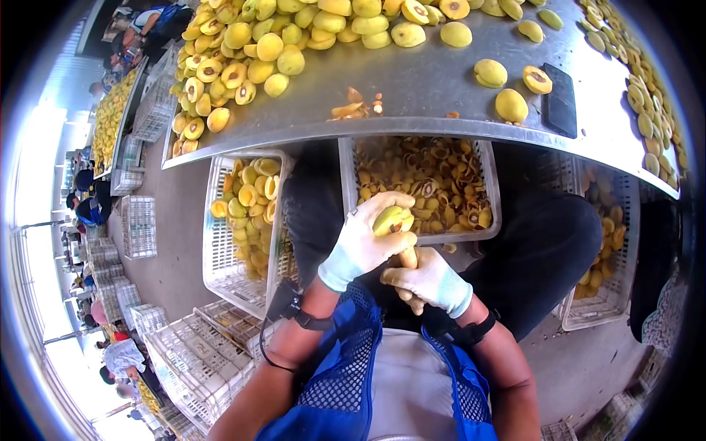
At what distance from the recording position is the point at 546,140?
0.741 feet

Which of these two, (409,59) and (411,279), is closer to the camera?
(411,279)

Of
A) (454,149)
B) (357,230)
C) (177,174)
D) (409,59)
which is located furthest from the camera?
(177,174)

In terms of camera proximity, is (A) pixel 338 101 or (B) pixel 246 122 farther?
(B) pixel 246 122

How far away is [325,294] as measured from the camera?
1.056ft

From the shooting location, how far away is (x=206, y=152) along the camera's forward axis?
455 mm

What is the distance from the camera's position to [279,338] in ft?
1.057

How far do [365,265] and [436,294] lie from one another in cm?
10.5

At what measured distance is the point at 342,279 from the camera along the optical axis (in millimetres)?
308

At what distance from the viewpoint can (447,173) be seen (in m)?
0.523

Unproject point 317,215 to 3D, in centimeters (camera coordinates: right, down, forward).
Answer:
(-7.3, -2.7, 48.9)

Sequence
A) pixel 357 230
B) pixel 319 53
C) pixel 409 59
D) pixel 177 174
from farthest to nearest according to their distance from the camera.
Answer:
pixel 177 174
pixel 319 53
pixel 409 59
pixel 357 230

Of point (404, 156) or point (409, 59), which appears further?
point (404, 156)

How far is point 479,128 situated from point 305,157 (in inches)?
18.24

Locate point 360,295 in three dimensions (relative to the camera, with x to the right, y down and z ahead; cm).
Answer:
(1.8, 12.5, 40.6)

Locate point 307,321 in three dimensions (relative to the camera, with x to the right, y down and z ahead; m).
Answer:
(-0.067, 0.143, 0.323)

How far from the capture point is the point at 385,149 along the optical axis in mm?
579

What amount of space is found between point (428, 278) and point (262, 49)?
1.737 feet

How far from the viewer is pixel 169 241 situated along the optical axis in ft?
4.188

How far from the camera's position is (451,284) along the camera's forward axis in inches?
10.89

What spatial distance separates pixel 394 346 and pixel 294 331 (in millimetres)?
156

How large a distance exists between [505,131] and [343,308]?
41.5 cm

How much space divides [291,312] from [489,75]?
1.698 ft
